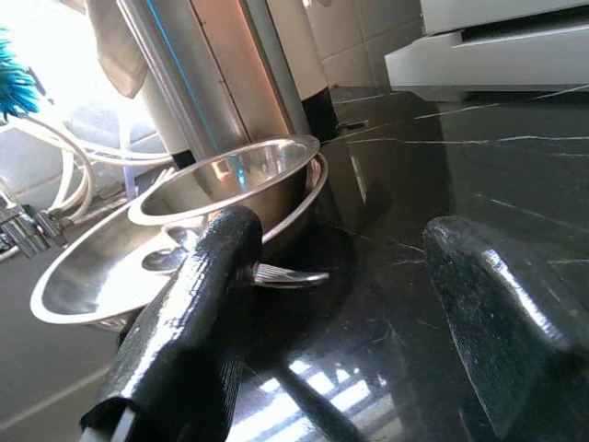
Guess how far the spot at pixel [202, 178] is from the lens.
The camera is separated from the spot at pixel [202, 178] by 27.2 centimeters.
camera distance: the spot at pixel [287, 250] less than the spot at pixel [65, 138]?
Yes
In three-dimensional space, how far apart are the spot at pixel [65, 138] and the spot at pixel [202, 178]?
The distance separating the spot at pixel [65, 138] and the spot at pixel [202, 178] is roughly 20.3 centimeters.
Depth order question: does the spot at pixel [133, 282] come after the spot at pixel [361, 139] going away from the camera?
No
